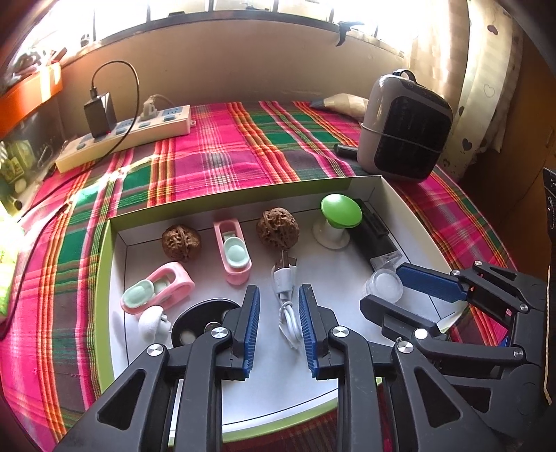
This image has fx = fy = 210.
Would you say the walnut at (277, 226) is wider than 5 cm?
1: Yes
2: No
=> 2: No
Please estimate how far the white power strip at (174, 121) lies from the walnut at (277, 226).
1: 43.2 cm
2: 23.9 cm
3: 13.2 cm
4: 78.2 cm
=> 2: 23.9 cm
